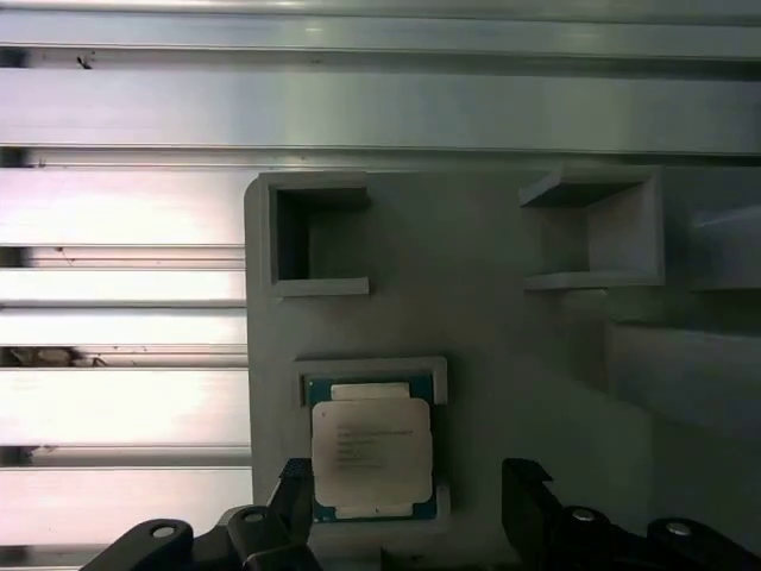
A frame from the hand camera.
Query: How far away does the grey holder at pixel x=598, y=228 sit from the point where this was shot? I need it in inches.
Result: Around 6.9 inches.
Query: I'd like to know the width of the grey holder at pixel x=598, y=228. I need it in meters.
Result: 0.046 meters or so.
